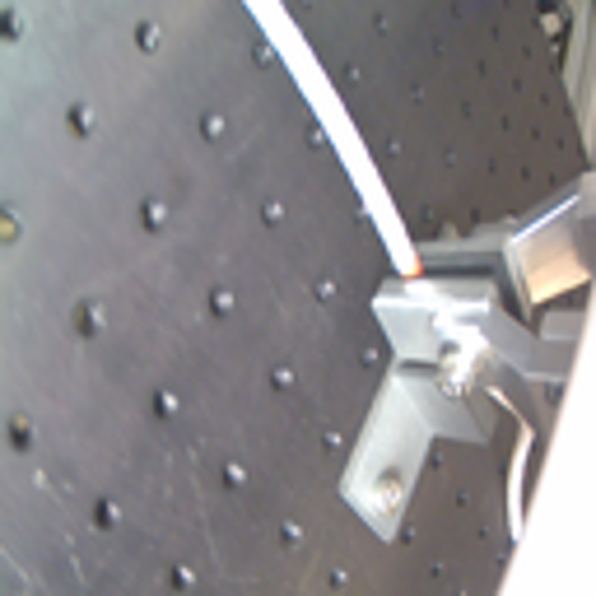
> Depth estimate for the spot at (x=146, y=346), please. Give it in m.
Approximately 0.115 metres
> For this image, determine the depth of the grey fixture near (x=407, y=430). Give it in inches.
Approximately 6.5 inches
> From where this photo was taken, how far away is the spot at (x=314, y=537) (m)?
Approximately 0.144 metres
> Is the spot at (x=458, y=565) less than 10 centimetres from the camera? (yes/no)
No
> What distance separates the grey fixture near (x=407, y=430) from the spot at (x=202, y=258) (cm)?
Approximately 8.7 centimetres
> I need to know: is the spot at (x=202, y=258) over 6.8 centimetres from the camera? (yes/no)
Yes
